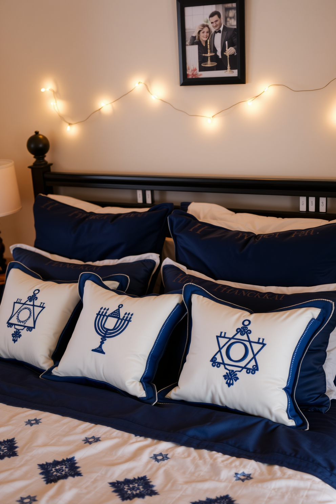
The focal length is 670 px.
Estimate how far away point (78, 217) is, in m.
2.982
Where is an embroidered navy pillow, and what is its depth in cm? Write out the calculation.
Pixel: (75, 269)
Edge pixels: (14, 259), (151, 274)
Apparent size = √((151 - 14)² + (274 - 259)²) = 138 px
Physical size ≈ 56.3 cm
Depth = focal length × physical size / apparent size = 670 × 56.3 / 138 = 273.3 cm
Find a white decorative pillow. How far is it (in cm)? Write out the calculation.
Pixel: (118, 339)
Edge pixels: (66, 381), (180, 294)
Apparent size = √((180 - 66)² + (381 - 294)²) = 143 px
Physical size ≈ 49.7 cm
Depth = focal length × physical size / apparent size = 670 × 49.7 / 143 = 232.9 cm
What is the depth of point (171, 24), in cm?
292.0
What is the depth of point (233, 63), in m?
2.824
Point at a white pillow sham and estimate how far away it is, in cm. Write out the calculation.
Pixel: (247, 355)
Edge pixels: (187, 355), (301, 355)
Apparent size = 301 - 187 = 114 px
Physical size ≈ 36.7 cm
Depth = focal length × physical size / apparent size = 670 × 36.7 / 114 = 215.7 cm
